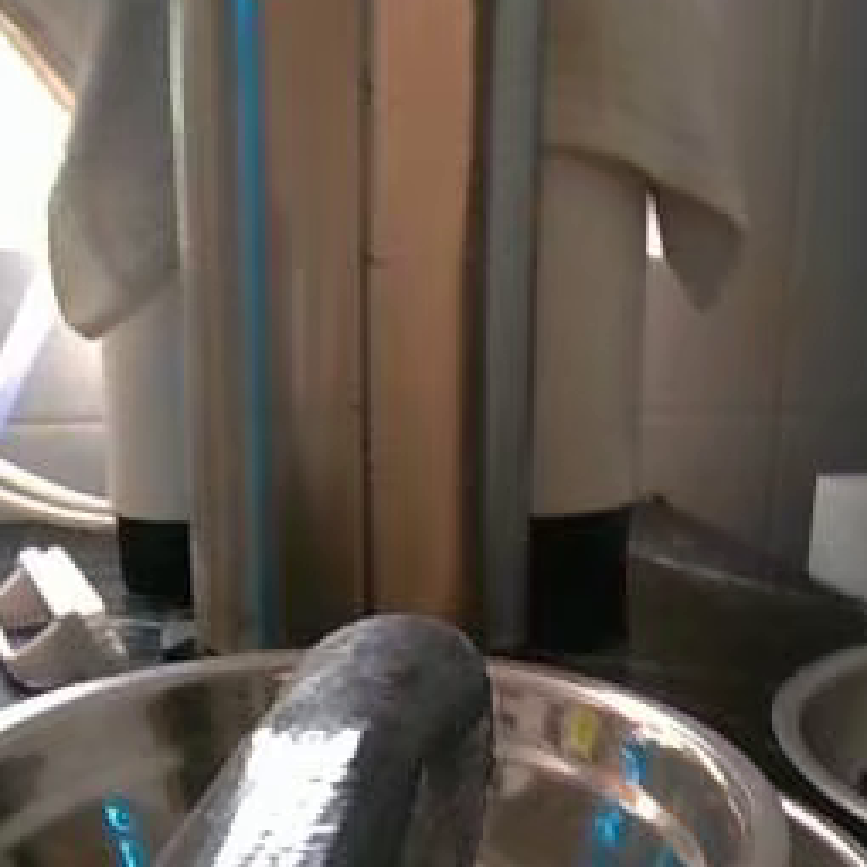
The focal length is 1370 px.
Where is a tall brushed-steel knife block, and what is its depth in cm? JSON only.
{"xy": [355, 11], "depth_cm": 37.6}
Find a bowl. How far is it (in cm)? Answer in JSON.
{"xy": [637, 844], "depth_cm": 24.3}
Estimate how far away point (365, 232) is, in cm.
39.0
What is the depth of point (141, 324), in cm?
47.1
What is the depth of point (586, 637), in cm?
46.8
